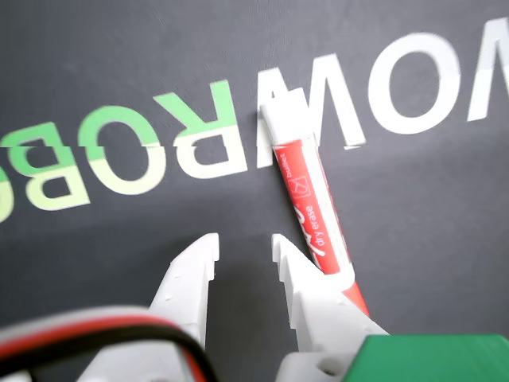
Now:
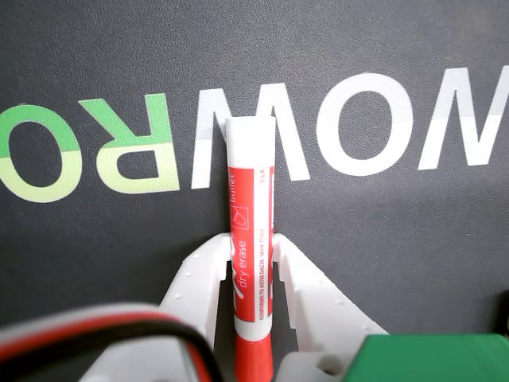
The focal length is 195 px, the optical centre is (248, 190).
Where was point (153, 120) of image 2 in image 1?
[219, 106]
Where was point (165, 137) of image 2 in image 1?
[231, 120]
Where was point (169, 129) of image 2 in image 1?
[233, 112]
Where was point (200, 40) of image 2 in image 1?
[256, 26]
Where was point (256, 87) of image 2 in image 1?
[309, 61]
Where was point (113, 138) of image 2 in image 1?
[185, 127]
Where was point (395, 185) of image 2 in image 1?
[447, 138]
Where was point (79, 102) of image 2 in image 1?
[154, 98]
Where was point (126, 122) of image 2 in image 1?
[196, 111]
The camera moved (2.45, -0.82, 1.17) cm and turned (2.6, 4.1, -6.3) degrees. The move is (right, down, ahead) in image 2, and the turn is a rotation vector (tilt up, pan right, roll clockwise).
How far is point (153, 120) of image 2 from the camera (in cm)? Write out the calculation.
Same point in image 1: (219, 106)
Lens distortion: small
Without the rotation = (219, 106) rotated by (-2.6, -4.1, 6.3) degrees = (214, 112)
Parallax in x = 214 - 153 = 61 px
Pixels from centre = 214 - 248 = -34 px
Depth = (focal length * move right - pixels from centre * move ahead) / parallax = (195 * 2.45 - (-34) * 1.17) / 61 = (477.75 - (-39.78)) / 61 = 517.53 / 61 = 8.5 cm
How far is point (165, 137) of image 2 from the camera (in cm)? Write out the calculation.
Same point in image 1: (231, 120)
Lens distortion: small
Without the rotation = (231, 120) rotated by (-2.6, -4.1, 6.3) degrees = (224, 127)
Parallax in x = 224 - 165 = 59 px
Pixels from centre = 224 - 248 = -24 px
Depth = (focal length * move right - pixels from centre * move ahead) / parallax = (195 * 2.45 - (-24) * 1.17) / 59 = (477.75 - (-28.08)) / 59 = 505.83 / 59 = 8.6 cm
